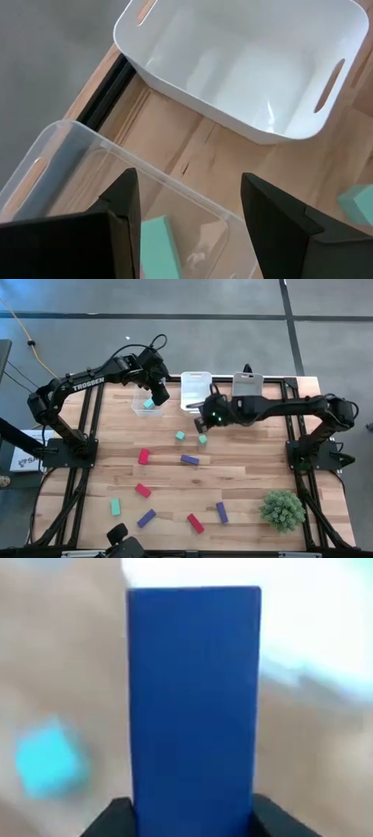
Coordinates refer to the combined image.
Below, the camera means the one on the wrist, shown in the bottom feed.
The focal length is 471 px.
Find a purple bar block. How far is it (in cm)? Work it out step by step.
Pixel: (195, 736)
Endpoints: (132, 762), (253, 762)
Apparent size = 253 − 132 = 121 px
Real size ≈ 2.4 cm
Depth = focal length × real size ÷ apparent size = 471 × 2.4 ÷ 121 = 9.3 cm
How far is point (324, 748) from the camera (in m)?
0.247
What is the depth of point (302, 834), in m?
0.083
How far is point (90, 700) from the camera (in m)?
0.287
